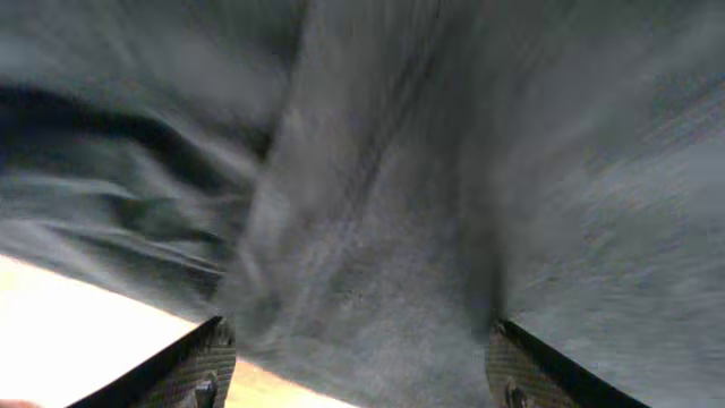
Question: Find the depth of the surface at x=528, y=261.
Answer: 91 mm.

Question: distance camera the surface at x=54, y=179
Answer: 98 mm.

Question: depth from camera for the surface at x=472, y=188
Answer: 83 mm.

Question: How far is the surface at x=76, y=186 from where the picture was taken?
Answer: 99 mm.

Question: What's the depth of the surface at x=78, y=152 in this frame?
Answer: 93 mm.

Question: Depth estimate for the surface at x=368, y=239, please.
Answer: 98 mm.

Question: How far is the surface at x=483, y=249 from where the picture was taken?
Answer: 92 mm.

